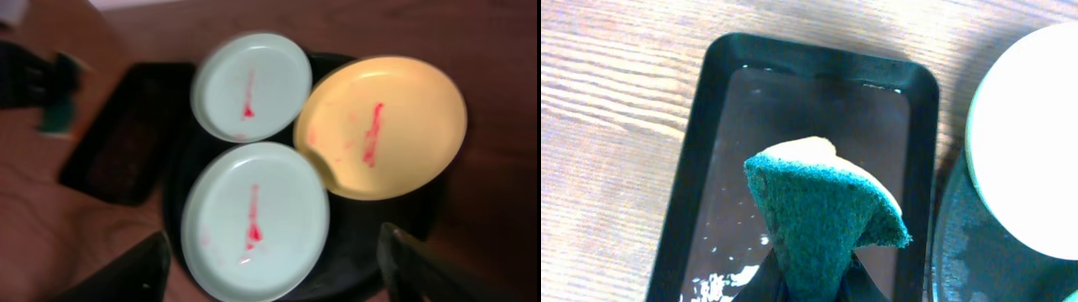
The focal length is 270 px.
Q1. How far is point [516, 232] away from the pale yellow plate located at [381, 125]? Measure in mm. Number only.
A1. 159

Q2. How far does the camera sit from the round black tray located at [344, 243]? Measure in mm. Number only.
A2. 293

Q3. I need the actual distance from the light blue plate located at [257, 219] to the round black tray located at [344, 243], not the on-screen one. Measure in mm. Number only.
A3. 104

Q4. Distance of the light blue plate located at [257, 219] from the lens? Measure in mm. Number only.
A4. 332

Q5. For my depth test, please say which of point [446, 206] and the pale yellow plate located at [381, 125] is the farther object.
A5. pale yellow plate located at [381, 125]

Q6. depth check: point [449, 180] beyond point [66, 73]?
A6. No

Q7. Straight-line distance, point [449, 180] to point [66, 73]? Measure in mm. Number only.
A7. 484

